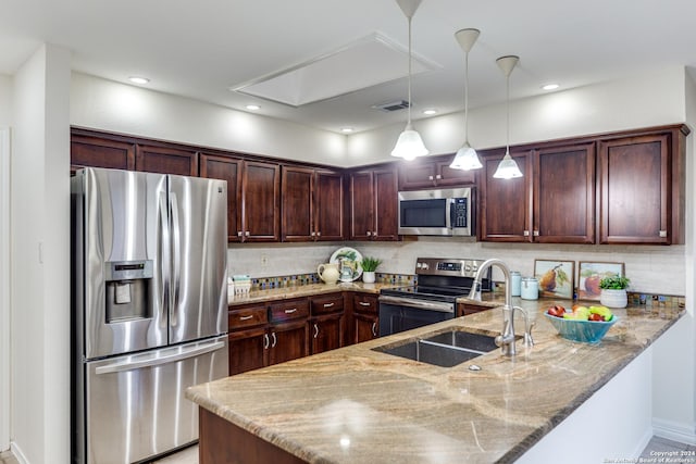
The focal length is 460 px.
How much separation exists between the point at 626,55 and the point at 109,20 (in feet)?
9.95

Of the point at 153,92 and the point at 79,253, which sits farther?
the point at 153,92

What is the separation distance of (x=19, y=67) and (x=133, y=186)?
119cm

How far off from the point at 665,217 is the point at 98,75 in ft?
13.2

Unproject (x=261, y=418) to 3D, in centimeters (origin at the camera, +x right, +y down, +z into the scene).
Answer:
(-27, 57, 141)

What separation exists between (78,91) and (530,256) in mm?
3717

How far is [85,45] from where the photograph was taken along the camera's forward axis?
2699mm

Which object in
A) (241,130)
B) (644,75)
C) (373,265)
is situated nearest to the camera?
(644,75)

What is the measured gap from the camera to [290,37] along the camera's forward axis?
8.61 feet

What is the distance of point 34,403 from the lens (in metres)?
2.82

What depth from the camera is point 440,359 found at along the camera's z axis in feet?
7.79

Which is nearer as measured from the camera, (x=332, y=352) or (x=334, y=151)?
(x=332, y=352)

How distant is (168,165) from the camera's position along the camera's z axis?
358 cm

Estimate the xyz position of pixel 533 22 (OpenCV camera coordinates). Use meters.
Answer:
(0.97, -1.10, 2.41)

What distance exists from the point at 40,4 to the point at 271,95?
65.9 inches

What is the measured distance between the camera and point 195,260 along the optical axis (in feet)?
10.4

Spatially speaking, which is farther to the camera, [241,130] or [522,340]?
[241,130]

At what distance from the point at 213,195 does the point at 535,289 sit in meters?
2.63

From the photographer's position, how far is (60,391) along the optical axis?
2.68 metres

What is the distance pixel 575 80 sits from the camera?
132 inches

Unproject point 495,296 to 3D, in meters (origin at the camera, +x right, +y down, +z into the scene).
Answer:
(1.27, 0.55, 3.94)

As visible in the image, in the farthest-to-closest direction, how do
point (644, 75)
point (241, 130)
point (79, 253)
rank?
point (241, 130), point (644, 75), point (79, 253)

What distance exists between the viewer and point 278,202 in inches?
172
